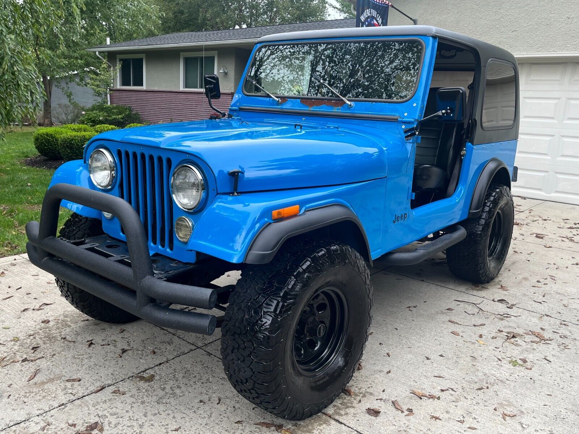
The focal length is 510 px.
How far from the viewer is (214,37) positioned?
1661 centimetres

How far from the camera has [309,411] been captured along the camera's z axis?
2.53 metres

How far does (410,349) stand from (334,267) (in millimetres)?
1252

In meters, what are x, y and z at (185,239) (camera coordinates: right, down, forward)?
(-0.49, 0.10, 2.38)

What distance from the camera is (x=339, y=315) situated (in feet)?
8.96

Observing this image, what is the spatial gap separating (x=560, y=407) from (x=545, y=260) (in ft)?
9.89

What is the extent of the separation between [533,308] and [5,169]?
9.43 meters

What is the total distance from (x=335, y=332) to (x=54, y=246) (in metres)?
1.53

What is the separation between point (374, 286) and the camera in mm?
4473

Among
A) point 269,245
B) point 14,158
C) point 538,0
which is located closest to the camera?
point 269,245

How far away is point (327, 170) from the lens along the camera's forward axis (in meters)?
2.66

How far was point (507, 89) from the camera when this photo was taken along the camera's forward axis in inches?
181

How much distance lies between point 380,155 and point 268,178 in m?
0.89

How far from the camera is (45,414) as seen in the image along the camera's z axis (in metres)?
2.54

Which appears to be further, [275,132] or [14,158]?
[14,158]

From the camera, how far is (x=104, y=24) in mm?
20250

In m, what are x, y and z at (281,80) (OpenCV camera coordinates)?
(-0.06, -1.05, 3.90)

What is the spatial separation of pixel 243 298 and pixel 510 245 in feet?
14.8

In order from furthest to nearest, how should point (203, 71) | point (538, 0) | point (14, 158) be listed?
point (203, 71) → point (14, 158) → point (538, 0)

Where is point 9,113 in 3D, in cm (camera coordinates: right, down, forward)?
(-397, -147, 717)

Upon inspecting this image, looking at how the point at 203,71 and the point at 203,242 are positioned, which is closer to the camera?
the point at 203,242

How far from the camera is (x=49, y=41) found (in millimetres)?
17781

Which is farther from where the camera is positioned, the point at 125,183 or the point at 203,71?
the point at 203,71
